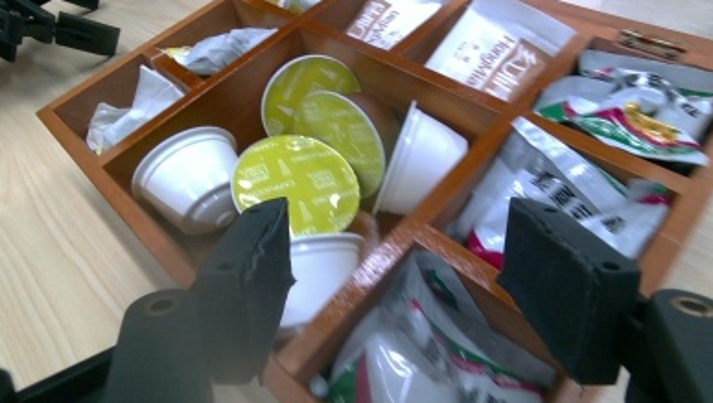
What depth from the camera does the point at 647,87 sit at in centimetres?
15.7

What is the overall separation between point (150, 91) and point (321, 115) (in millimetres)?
102

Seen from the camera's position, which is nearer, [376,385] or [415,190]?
[376,385]

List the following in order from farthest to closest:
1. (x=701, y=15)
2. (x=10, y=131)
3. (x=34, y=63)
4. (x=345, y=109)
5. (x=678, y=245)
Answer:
1. (x=34, y=63)
2. (x=10, y=131)
3. (x=701, y=15)
4. (x=345, y=109)
5. (x=678, y=245)

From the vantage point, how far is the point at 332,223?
163 millimetres

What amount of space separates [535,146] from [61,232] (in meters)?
0.246

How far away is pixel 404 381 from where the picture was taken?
12.0cm

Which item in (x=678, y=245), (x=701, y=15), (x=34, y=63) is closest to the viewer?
(x=678, y=245)

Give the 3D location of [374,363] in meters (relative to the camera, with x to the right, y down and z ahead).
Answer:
(0.006, 0.050, 0.124)

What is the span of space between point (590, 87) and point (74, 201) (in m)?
0.280

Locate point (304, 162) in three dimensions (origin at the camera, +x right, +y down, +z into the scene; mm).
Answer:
(-22, -17, 174)

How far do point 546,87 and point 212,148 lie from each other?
0.472ft

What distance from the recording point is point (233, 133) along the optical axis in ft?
0.712

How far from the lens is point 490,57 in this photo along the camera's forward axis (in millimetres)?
187

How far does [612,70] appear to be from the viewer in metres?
0.169

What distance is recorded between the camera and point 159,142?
0.622 ft

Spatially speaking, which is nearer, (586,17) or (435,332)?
(435,332)

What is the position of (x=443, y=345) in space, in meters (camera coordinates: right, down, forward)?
(0.027, 0.045, 0.124)

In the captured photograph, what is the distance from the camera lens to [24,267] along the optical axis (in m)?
0.215

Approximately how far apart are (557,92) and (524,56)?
0.099ft

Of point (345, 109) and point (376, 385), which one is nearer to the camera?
point (376, 385)

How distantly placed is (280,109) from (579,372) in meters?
0.168

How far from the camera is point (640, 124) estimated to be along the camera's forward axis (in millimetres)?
146
